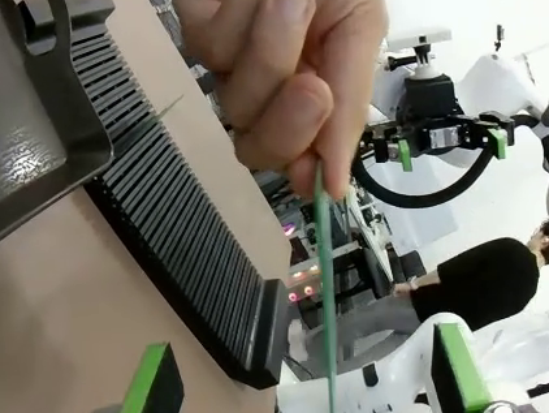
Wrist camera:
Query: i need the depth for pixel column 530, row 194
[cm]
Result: ~419.5cm
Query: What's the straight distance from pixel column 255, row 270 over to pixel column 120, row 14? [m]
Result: ~0.416m
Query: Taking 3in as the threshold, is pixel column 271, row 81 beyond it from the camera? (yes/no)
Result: yes
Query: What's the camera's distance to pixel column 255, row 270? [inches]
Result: ~26.2in
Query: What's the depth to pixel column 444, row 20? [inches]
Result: ~143.4in
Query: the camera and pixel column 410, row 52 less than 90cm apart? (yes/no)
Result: yes
